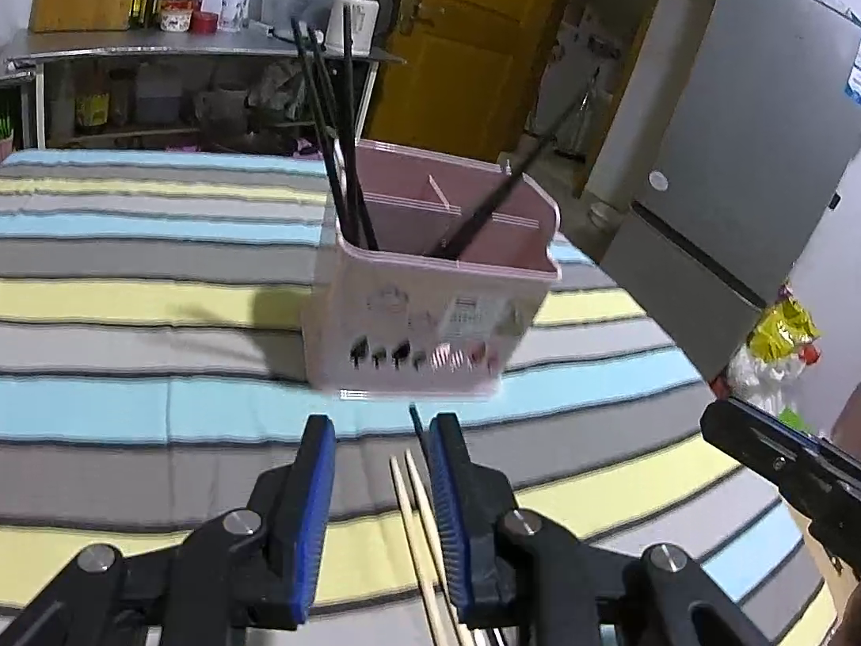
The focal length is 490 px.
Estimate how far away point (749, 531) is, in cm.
28.4
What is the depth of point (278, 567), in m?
0.072
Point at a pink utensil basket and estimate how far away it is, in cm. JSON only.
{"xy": [392, 321], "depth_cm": 29.4}
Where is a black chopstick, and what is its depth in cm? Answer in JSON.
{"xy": [454, 242], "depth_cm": 29.1}
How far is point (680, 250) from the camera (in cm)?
110.5
